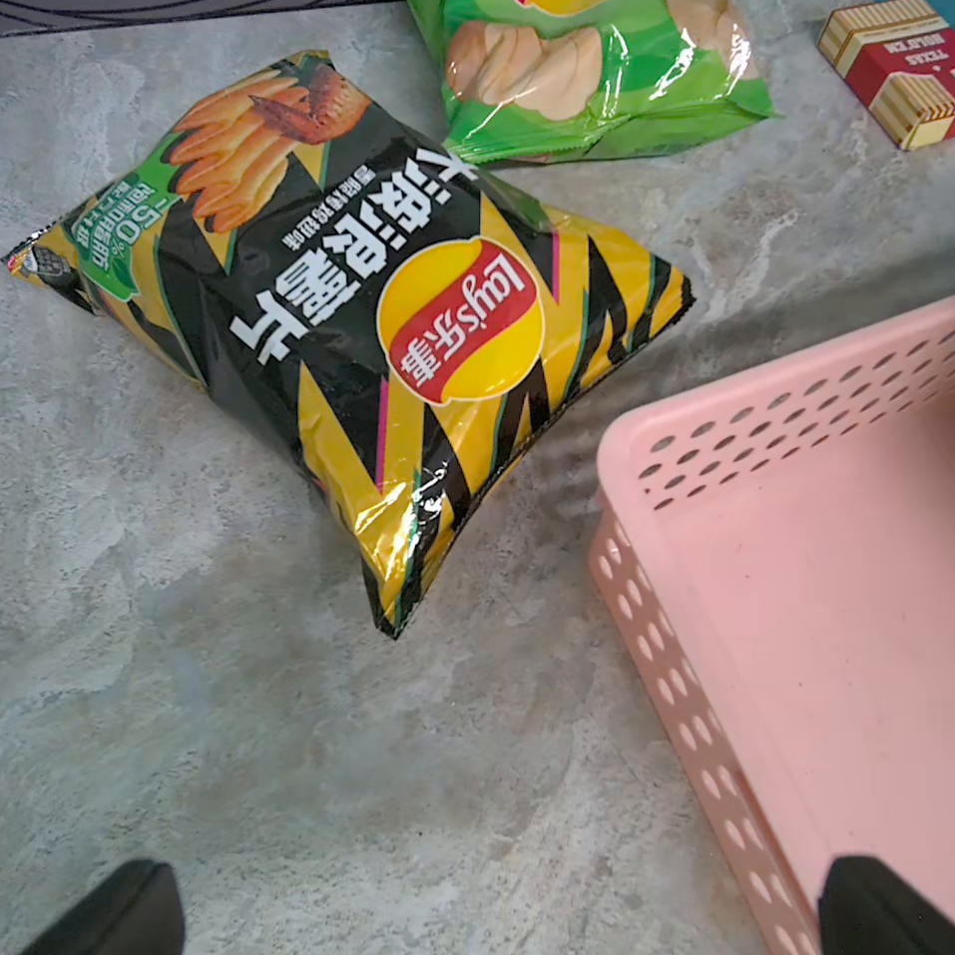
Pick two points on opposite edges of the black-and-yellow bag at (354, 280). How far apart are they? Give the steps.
Real size ≈ 18.2 cm
Opposite edges: (185, 115), (526, 447)
Size in pixels = √((526 − 185)² + (447 − 115)²) = 476 px
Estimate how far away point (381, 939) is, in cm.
20.9
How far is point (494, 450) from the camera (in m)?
0.225
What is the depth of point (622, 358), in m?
0.255
